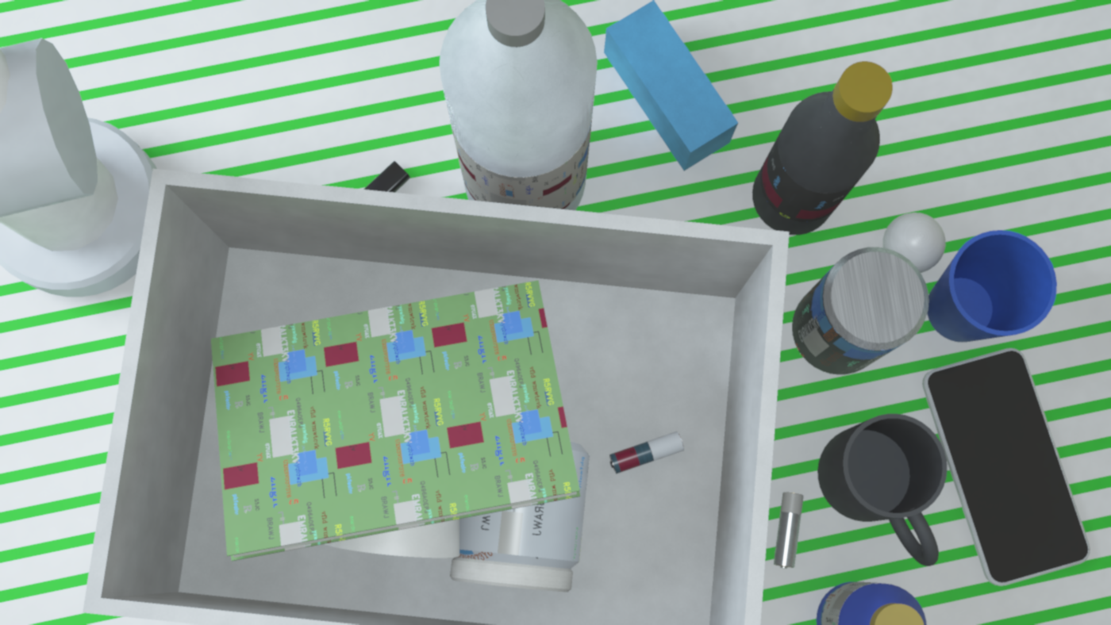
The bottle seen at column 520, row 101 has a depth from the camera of 74.2 centimetres.
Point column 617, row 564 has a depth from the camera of 94.9 centimetres.
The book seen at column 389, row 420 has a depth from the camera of 82.2 centimetres.
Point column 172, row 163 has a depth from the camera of 100.1 centimetres.
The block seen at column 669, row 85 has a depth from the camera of 96.5 centimetres.
